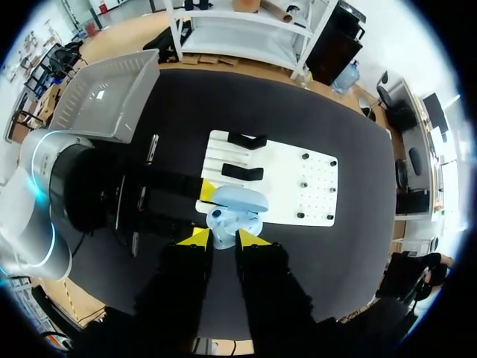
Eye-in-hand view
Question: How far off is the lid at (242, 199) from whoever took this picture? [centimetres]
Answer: ~12.4 cm

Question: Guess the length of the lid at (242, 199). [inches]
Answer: ~1.8 in

